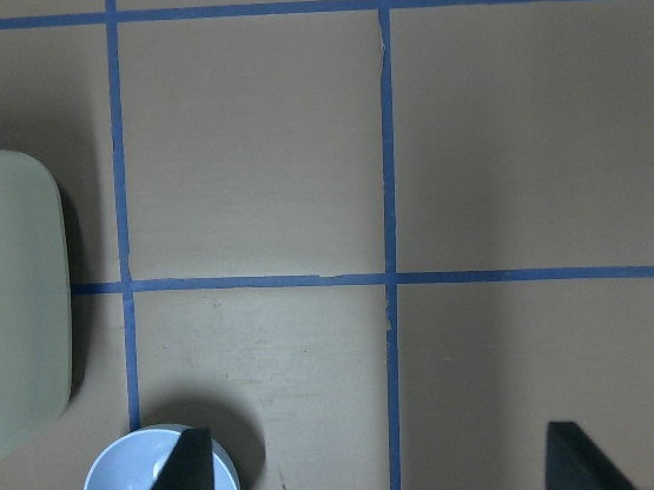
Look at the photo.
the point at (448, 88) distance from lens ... 0.472 m
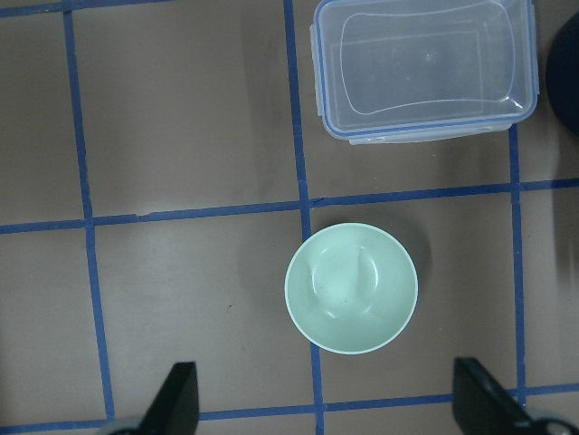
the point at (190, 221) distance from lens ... 0.476 m
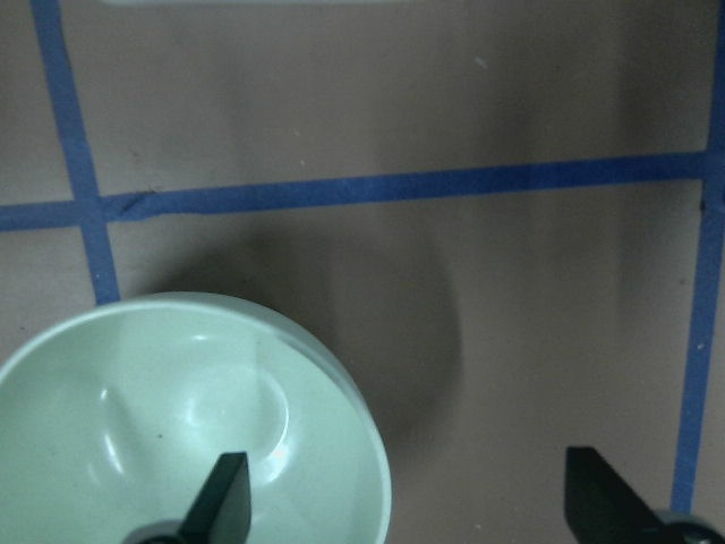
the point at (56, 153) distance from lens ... 0.192 m
